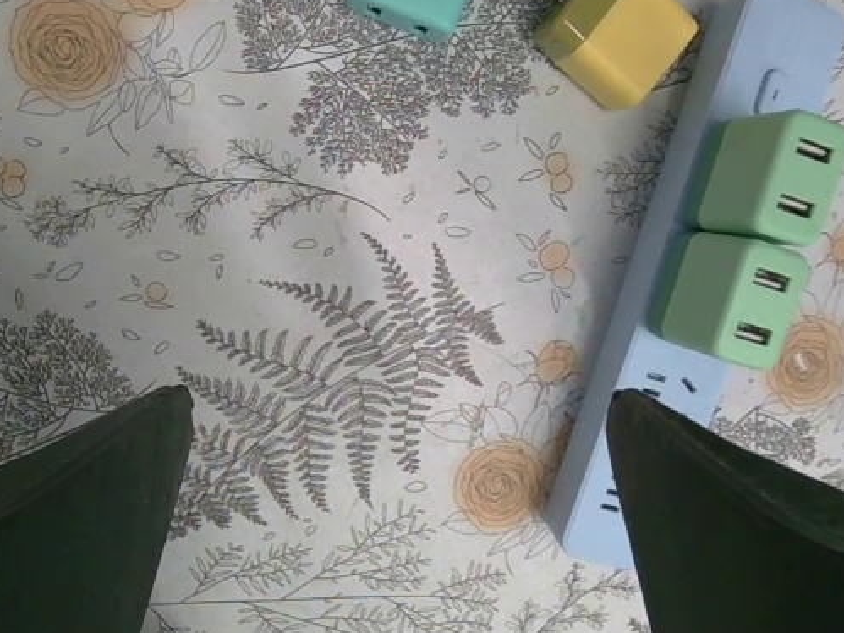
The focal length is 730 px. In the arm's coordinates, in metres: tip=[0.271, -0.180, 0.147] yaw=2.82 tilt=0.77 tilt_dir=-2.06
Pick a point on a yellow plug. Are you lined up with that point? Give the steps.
Yellow plug: at (619, 29)
Where the gripper would land if lowered straight down: (347, 315)
Gap right in the image ≈ 0.096 m
Gap up in the image ≈ 0.106 m
Image right, in the arm's axes = (cos(yaw), sin(yaw)) = (cos(2.82), sin(2.82)) = (-0.949, 0.316)
Image up, in the arm's axes = (-sin(yaw), cos(yaw)) = (-0.316, -0.949)
Move = gap right × image right + gap up × image up = 0.096 × (-0.949, 0.316) + 0.106 × (-0.316, -0.949) = (-0.125, -0.070) m
Goal = tip + move = (0.271, -0.180) + (-0.125, -0.070) = (0.146, -0.250) m
Distance to move = √((-0.125)² + (-0.070)²) = 0.143 m
Lined up (within 0.02 m)? 0.143 ≥ 0.02, so no
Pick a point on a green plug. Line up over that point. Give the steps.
Green plug: at (778, 154)
Where the gripper would land if lowered straight down: (347, 315)
Gap right in the image ≈ 0.129 m
Gap up in the image ≈ 0.058 m
Image right, in the arm's axes = (cos(yaw), sin(yaw)) = (cos(2.82), sin(2.82)) = (-0.949, 0.316)
Image up, in the arm's axes = (-sin(yaw), cos(yaw)) = (-0.316, -0.949)
Move = gap right × image right + gap up × image up = 0.129 × (-0.949, 0.316) + 0.058 × (-0.316, -0.949) = (-0.141, -0.014) m
Goal = tip + move = (0.271, -0.180) + (-0.141, -0.014) = (0.130, -0.194) m
Distance to move = √((-0.141)² + (-0.014)²) = 0.142 m
Lined up before the move (within 0.02 m)? 0.142 ≥ 0.02, so no
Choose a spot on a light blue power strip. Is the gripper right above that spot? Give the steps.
Light blue power strip: at (773, 41)
Where the gripper would land if lowered straight down: (347, 315)
Gap right in the image ≈ 0.156 m
Gap up in the image ≈ 0.104 m
Image right, in the arm's axes = (cos(yaw), sin(yaw)) = (cos(2.82), sin(2.82)) = (-0.949, 0.316)
Image up, in the arm's axes = (-sin(yaw), cos(yaw)) = (-0.316, -0.949)
Move = gap right × image right + gap up × image up = 0.156 × (-0.949, 0.316) + 0.104 × (-0.316, -0.949) = (-0.181, -0.049) m
Goal = tip + move = (0.271, -0.180) + (-0.181, -0.049) = (0.090, -0.229) m
Distance to move = √((-0.181)² + (-0.049)²) = 0.188 m
Lined up (within 0.02 m)? 0.188 ≥ 0.02, so no
